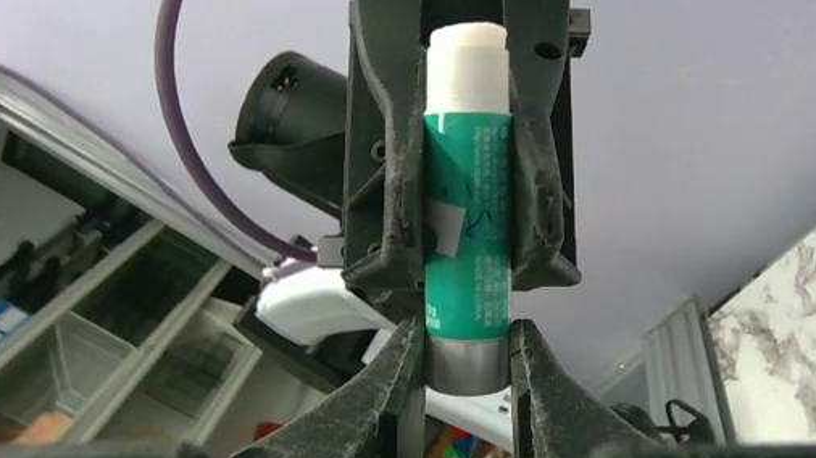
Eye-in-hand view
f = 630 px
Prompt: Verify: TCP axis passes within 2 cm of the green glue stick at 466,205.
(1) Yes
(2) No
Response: (2)

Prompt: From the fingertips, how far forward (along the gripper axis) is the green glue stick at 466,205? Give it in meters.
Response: 0.008 m

